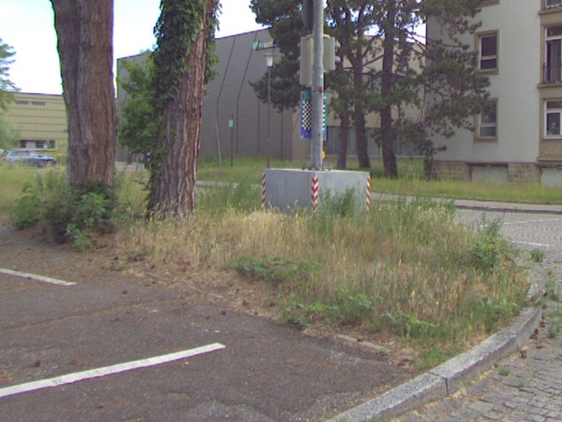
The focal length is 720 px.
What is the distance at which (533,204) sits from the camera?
21179 mm

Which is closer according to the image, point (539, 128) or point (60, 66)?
point (60, 66)

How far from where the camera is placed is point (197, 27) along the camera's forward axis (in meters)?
10.2

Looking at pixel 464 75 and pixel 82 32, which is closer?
pixel 82 32

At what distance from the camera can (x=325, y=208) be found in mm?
10820

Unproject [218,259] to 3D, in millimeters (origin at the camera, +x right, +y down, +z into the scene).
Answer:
(-688, 501, 7977)

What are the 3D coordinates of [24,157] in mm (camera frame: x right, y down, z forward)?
(-8147, -1661, 22770)

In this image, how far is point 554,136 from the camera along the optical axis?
3443 centimetres

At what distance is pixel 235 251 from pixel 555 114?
106 ft

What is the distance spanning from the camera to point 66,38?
10.5 m

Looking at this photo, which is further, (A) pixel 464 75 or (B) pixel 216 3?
(A) pixel 464 75

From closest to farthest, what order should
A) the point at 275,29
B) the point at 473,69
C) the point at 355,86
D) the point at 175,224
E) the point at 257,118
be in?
the point at 175,224
the point at 355,86
the point at 275,29
the point at 473,69
the point at 257,118

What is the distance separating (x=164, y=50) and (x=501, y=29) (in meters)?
29.8

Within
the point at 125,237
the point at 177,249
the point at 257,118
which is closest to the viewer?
the point at 177,249

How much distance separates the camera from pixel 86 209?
967 cm

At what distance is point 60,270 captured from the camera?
25.8ft

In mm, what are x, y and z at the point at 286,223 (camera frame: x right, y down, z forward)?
(85, 172, 10950)

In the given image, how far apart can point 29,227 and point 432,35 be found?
108ft

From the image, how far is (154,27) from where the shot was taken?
34.9 feet

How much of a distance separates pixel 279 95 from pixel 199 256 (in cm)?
2822

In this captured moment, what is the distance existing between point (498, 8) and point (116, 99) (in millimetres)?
30277

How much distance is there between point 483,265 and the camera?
25.4 feet

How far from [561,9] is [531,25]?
1.65m
